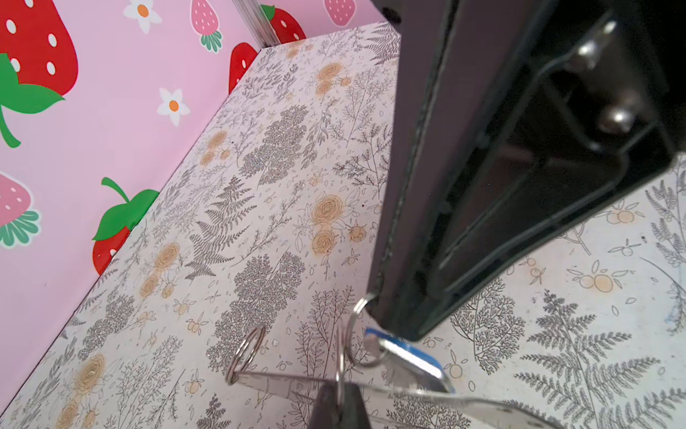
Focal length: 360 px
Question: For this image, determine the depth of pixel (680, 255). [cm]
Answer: Maybe 25.6 centimeters.

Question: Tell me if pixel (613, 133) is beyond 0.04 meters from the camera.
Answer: Yes.

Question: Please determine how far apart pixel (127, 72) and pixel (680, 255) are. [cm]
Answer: My estimate is 71.2 centimeters.

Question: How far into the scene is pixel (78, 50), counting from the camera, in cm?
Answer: 51.5 centimeters, roughly.

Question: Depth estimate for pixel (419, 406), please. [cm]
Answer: It's about 27.0 centimeters away.

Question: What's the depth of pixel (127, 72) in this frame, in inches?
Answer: That's 22.7 inches.

